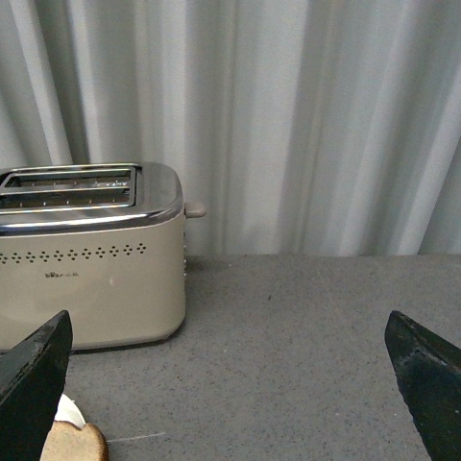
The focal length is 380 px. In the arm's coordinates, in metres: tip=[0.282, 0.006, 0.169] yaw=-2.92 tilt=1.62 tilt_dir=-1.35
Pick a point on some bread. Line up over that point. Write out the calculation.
Bread: pixel (68, 442)
Going straight down, the gripper lands: below the image
Gap right in the image ≈ -0.120 m
Gap up in the image ≈ 0.130 m
Image right, in the arm's axes = (cos(yaw), sin(yaw)) = (cos(-2.92), sin(-2.92)) = (-0.976, -0.220)
Image up, in the arm's axes = (-sin(yaw), cos(yaw)) = (0.220, -0.976)
Move = gap right · image right + gap up · image up = -0.120 · (-0.976, -0.220) + 0.130 · (0.220, -0.976) = (0.146, -0.100) m
Target = tip + move = (0.282, 0.006) + (0.146, -0.100) = (0.428, -0.094) m
Distance to move = √(0.146² + (-0.100)²) = 0.177 m
Lined up before moving (within 0.02 m)? 0.177 ≥ 0.02, so no
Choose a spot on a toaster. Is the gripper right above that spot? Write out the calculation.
Toaster: pixel (79, 239)
Going straight down, the gripper lands: below the image
Gap right in the image ≈ -0.115 m
Gap up in the image ≈ 0.239 m
Image right, in the arm's axes = (cos(yaw), sin(yaw)) = (cos(-2.92), sin(-2.92)) = (-0.976, -0.220)
Image up, in the arm's axes = (-sin(yaw), cos(yaw)) = (0.220, -0.976)
Move = gap right · image right + gap up · image up = -0.115 · (-0.976, -0.220) + 0.239 · (0.220, -0.976) = (0.165, -0.208) m
Target = tip + move = (0.282, 0.006) + (0.165, -0.208) = (0.447, -0.202) m
Distance to move = √(0.165² + (-0.208)²) = 0.265 m
Lined up (within 0.02 m)? 0.265 ≥ 0.02, so no
